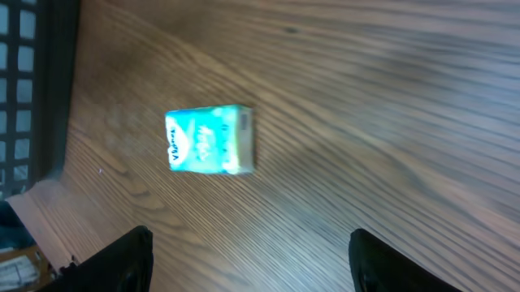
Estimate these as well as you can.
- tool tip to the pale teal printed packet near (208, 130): 12.2 centimetres
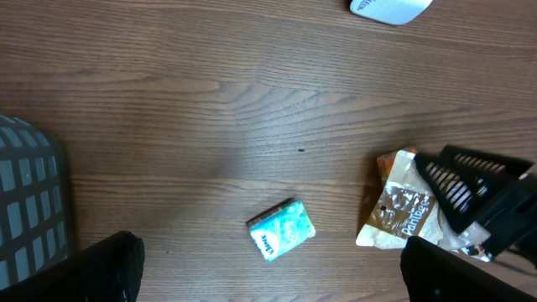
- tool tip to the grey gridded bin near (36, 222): 24.4 centimetres
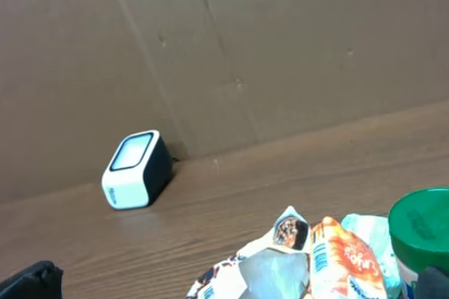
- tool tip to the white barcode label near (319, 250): 18.3 centimetres
